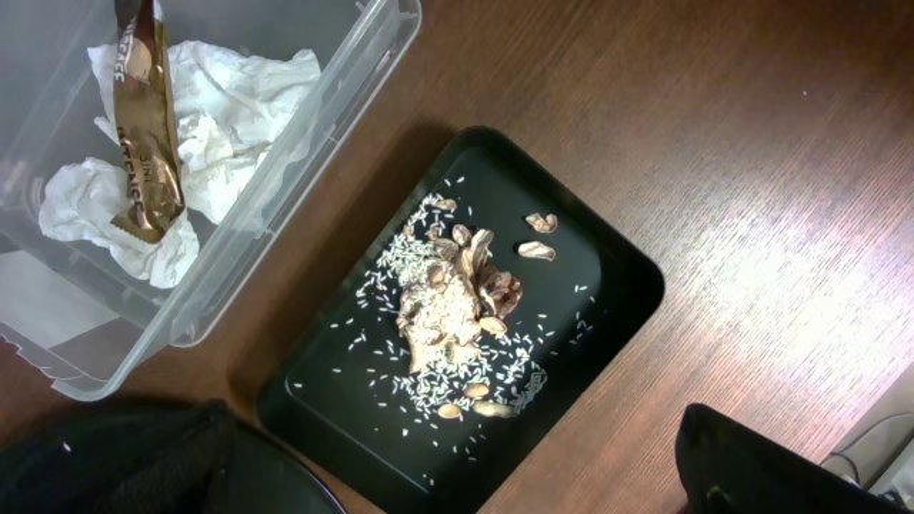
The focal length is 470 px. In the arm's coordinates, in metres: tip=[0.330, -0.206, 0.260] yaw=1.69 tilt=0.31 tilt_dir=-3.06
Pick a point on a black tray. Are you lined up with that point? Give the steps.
Black tray: at (322, 413)
Where the gripper would land: (451, 259)
Error right in the image ≈ -0.106 m
Error up in the image ≈ -0.128 m
Image right, in the arm's axes = (cos(yaw), sin(yaw)) = (cos(1.69), sin(1.69)) = (-0.119, 0.993)
Image up, in the arm's axes = (-sin(yaw), cos(yaw)) = (-0.993, -0.119)
Move = error right * image right + error up * image up = -0.106 * (-0.119, 0.993) + (-0.128) * (-0.993, -0.119) = (0.140, -0.090) m
New position = tip + move = (0.330, -0.206) + (0.140, -0.090) = (0.470, -0.296) m
Length of the move = sqrt(0.140^2 + (-0.090)^2) = 0.166 m
Lined up (within 0.02 m)? 0.166 >= 0.02, so no
